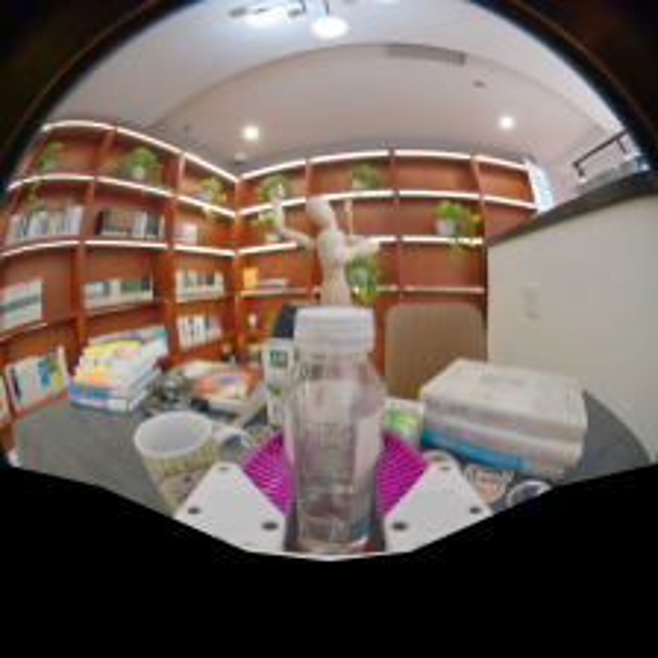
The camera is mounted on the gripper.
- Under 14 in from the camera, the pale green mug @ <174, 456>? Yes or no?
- yes
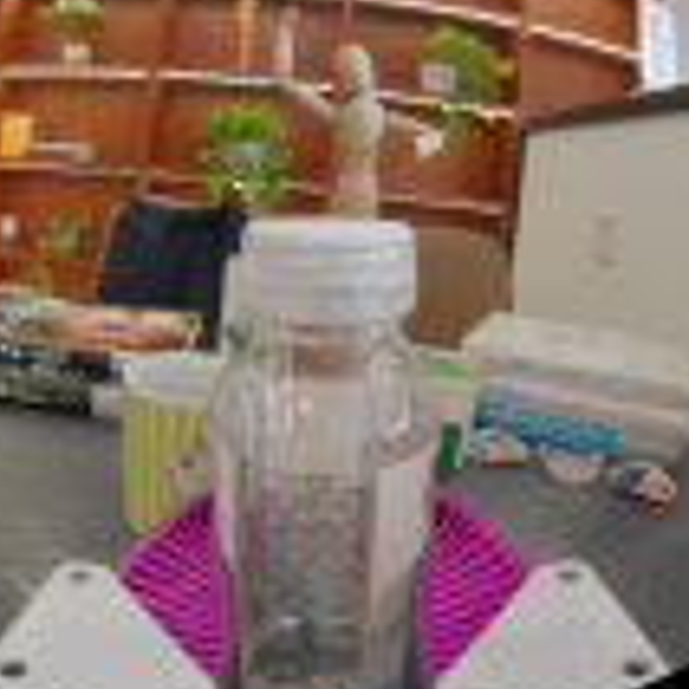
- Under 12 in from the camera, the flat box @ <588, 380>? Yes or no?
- no
